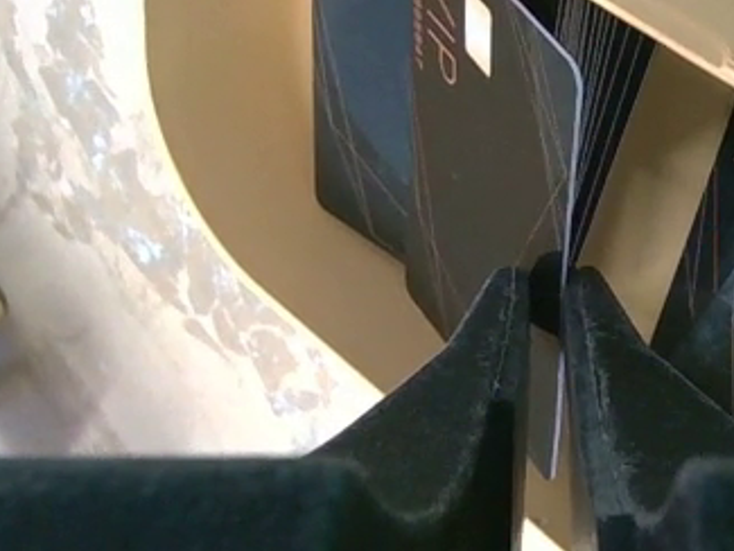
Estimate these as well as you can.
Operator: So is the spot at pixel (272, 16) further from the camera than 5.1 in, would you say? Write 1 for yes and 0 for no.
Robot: 1
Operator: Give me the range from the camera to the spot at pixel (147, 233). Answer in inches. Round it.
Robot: 13 in
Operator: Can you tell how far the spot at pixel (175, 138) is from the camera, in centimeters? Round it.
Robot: 20 cm
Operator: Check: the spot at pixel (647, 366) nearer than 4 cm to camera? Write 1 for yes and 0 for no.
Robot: 0
